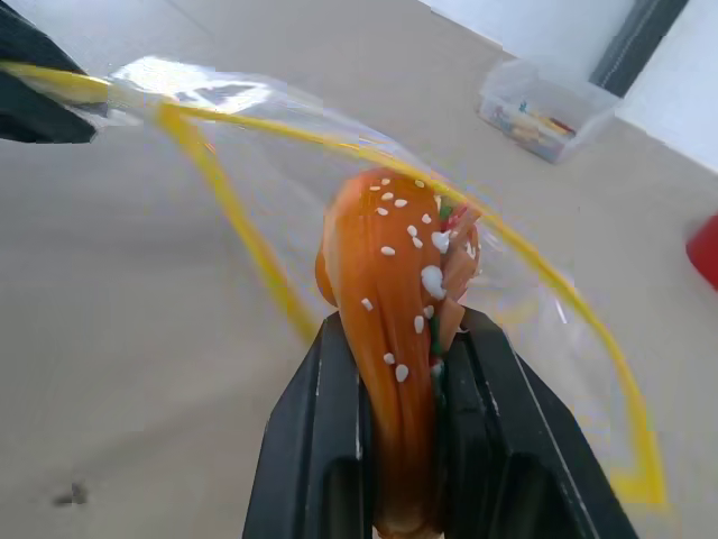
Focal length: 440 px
> Next: pixel (466, 265) or pixel (98, 477), which is closer to the camera?
Options: pixel (466, 265) | pixel (98, 477)
pixel (466, 265)
> How far away from the viewer does pixel (369, 301) sit?
Options: 10 cm | 7 cm
7 cm
> Is pixel (653, 71) farther from the camera than pixel (390, 416)?
Options: No | Yes
Yes
> What is the depth value of pixel (402, 210)?
Options: 7 cm | 4 cm | 2 cm | 1 cm
7 cm
